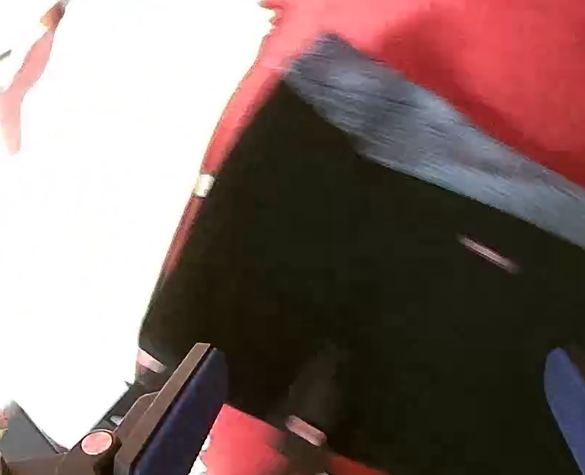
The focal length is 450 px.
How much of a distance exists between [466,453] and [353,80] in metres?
0.20

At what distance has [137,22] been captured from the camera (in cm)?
43.0

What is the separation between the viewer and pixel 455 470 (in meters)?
0.20

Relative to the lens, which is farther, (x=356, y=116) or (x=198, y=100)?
(x=198, y=100)

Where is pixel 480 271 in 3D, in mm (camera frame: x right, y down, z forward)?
(89, 17, 202)

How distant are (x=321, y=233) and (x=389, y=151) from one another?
5.4 centimetres

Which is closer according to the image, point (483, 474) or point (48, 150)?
point (483, 474)

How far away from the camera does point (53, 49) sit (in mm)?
581

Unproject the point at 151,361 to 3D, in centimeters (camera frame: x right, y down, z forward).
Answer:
(-7.3, 6.1, 21.6)

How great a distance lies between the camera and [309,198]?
0.23 meters

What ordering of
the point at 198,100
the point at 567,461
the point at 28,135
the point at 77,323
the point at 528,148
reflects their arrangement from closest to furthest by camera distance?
the point at 567,461 < the point at 528,148 < the point at 198,100 < the point at 77,323 < the point at 28,135

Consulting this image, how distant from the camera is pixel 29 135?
0.60 metres

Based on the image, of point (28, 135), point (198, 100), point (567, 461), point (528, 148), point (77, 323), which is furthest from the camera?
point (28, 135)

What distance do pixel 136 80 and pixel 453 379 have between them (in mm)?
384

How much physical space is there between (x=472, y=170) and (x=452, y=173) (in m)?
0.01

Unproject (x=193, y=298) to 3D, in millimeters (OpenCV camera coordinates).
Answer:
(-49, 29, 217)

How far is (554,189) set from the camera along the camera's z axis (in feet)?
0.59

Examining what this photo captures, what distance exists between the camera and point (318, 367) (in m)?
0.20

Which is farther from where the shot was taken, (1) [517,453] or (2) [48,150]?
(2) [48,150]

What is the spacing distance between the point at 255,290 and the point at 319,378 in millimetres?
53

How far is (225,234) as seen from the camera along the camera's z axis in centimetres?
22.6

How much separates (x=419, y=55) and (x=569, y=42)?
0.298 feet

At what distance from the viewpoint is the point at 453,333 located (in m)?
0.21
